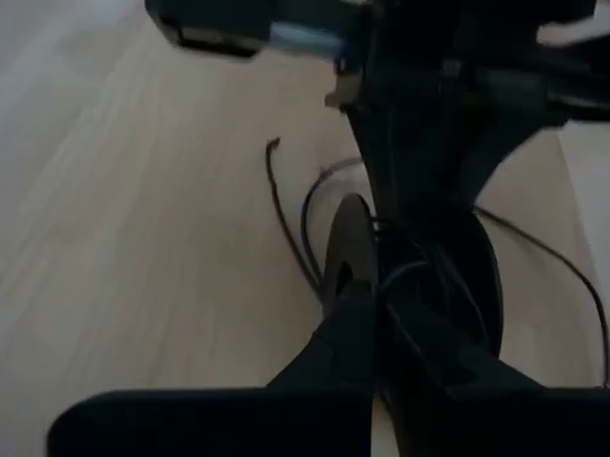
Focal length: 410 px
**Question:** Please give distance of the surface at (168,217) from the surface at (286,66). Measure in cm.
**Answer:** 10.0 centimeters

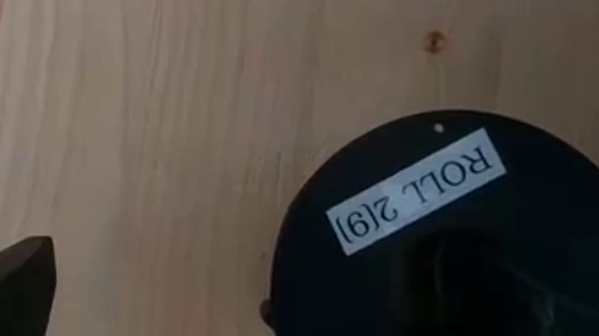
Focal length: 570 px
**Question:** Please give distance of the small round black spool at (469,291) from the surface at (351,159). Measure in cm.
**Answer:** 3.2 centimeters

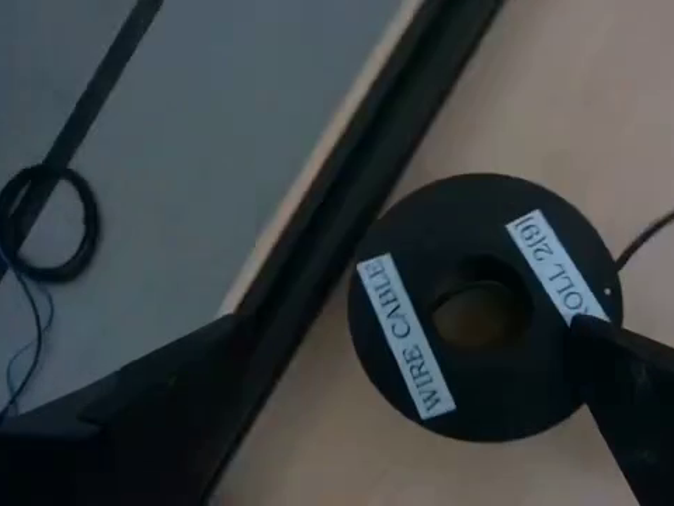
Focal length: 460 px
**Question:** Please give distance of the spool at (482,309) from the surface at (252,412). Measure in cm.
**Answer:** 8.5 centimeters

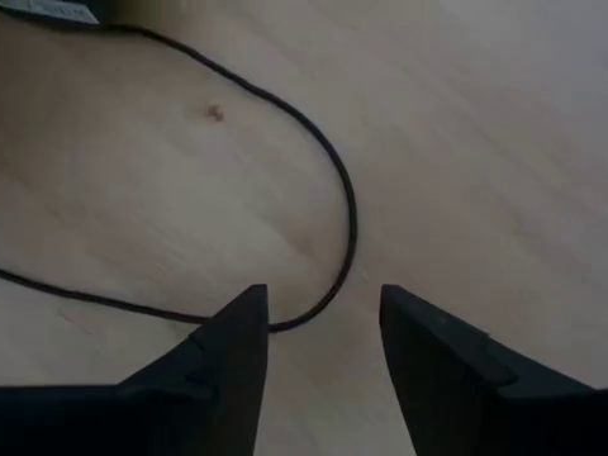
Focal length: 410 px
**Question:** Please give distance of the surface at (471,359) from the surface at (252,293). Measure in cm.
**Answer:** 4.9 centimeters

